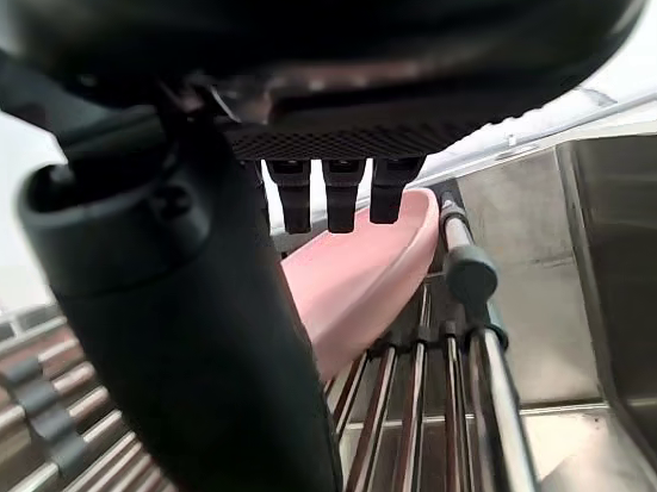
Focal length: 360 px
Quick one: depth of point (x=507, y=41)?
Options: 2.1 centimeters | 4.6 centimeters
4.6 centimeters
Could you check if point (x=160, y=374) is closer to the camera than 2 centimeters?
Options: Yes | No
No
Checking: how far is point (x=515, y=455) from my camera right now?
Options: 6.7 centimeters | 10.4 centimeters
6.7 centimeters
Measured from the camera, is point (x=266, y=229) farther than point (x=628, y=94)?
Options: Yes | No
No
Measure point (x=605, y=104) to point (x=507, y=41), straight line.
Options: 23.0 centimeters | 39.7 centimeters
39.7 centimeters
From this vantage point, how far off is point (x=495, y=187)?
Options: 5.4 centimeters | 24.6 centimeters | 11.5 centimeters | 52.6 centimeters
24.6 centimeters
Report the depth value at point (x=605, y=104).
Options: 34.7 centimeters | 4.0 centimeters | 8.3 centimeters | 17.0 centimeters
34.7 centimeters
